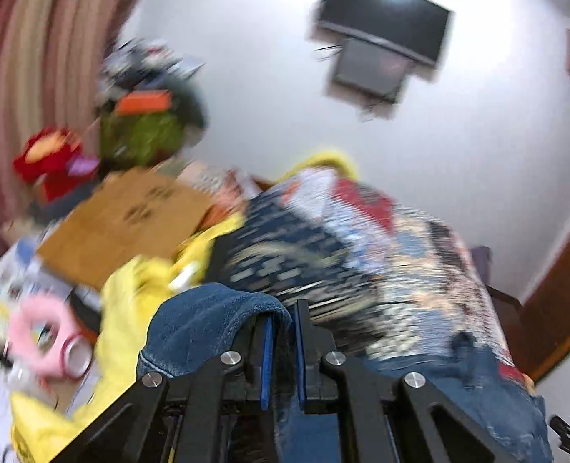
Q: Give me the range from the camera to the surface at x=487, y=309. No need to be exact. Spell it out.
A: five hundred ninety-six millimetres
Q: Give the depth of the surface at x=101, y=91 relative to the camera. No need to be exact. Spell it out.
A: one thousand seventy-four millimetres
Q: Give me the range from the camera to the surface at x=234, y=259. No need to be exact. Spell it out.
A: two hundred sixty-eight millimetres
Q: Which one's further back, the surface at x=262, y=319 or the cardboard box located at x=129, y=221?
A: the cardboard box located at x=129, y=221
